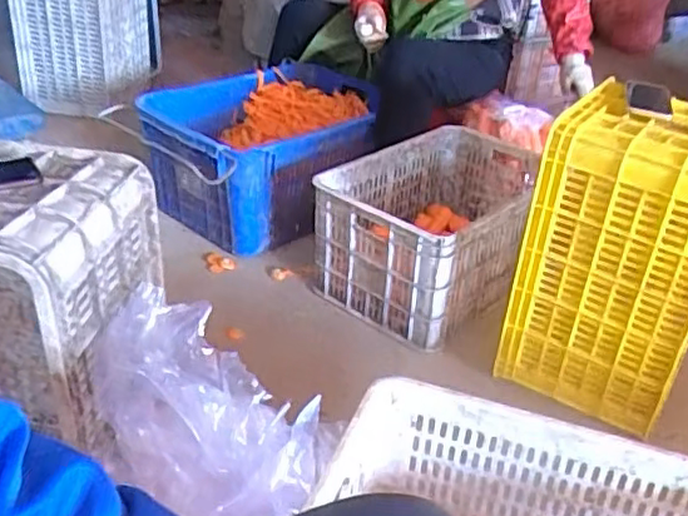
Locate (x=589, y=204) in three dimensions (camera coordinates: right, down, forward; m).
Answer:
(0.386, -0.084, 1.101)

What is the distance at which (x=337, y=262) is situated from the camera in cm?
151.1

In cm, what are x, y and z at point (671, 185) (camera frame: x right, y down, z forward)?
(48.2, -10.6, 102.6)

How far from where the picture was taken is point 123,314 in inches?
34.79

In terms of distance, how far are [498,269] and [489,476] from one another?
65.1 centimetres

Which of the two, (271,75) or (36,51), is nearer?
(271,75)

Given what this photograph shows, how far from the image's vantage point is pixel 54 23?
2.202m

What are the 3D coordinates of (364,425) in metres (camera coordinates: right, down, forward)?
(0.027, 0.221, 0.942)

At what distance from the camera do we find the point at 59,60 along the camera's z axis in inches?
87.40

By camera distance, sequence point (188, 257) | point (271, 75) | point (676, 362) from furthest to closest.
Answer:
point (271, 75) > point (188, 257) > point (676, 362)

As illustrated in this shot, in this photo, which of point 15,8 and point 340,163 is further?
point 15,8

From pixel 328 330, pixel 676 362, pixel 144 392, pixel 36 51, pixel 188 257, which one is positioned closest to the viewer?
pixel 144 392

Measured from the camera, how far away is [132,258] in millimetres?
918

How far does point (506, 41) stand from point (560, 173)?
745mm

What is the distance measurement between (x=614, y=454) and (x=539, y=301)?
16.48 inches

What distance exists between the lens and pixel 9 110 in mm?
2167

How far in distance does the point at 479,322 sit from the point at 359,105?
0.651 meters

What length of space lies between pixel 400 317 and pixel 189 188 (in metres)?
0.580

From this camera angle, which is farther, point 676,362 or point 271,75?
point 271,75

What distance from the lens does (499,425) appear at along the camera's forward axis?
0.888 metres

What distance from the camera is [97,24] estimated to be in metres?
2.224

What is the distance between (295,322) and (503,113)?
2.332 ft

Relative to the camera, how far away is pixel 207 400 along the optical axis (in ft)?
2.724
